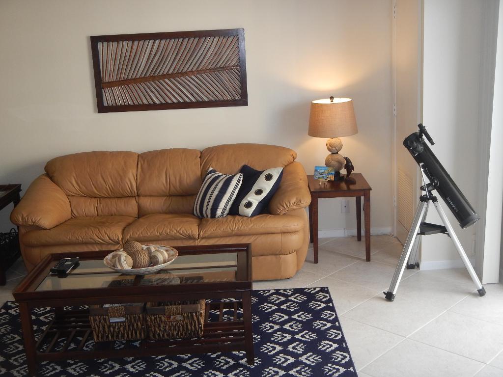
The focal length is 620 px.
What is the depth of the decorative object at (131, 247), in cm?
362.2
